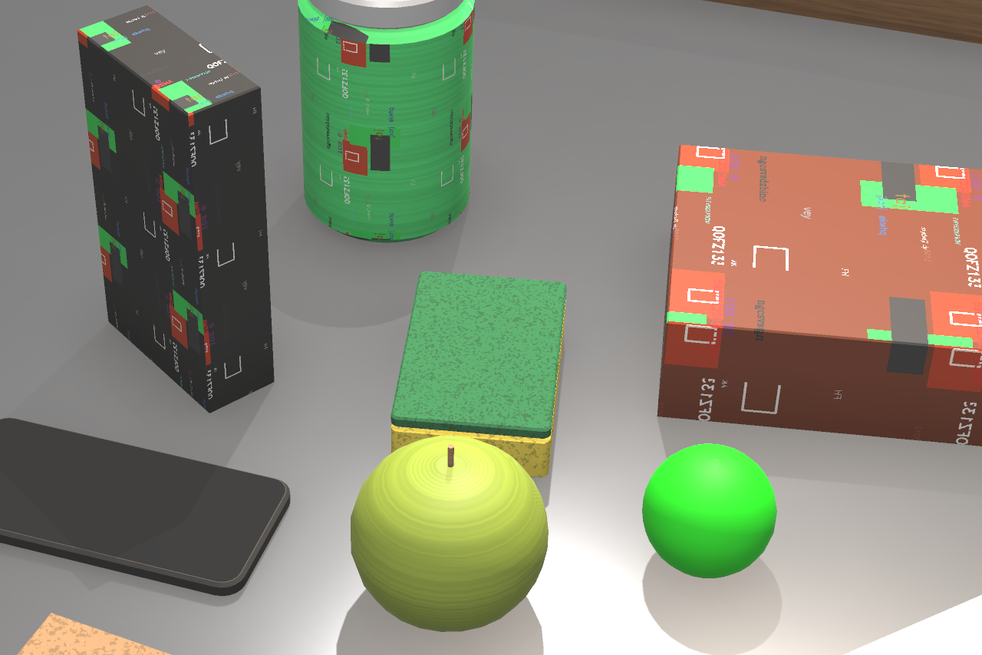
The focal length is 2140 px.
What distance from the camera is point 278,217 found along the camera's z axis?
1113 mm

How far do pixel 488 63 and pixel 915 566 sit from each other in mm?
446

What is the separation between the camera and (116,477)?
942 mm

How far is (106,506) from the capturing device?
3.041 feet

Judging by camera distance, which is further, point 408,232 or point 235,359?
point 408,232

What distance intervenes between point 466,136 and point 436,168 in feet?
0.086

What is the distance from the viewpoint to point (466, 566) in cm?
83.9

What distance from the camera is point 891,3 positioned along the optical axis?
127.0cm

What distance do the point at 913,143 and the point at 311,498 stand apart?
43.1cm

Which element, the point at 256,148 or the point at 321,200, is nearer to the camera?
the point at 256,148

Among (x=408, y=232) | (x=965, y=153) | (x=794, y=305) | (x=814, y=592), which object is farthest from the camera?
(x=965, y=153)

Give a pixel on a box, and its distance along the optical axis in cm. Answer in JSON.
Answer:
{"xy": [180, 204], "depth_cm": 92.5}

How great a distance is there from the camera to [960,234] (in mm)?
1020

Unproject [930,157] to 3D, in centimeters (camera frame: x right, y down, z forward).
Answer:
(24.1, -9.3, 117.3)

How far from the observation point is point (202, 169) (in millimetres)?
908

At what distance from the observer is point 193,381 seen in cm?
98.8

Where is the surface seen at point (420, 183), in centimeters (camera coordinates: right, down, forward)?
(-3.6, -7.2, 107.3)

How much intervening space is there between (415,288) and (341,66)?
0.118 metres
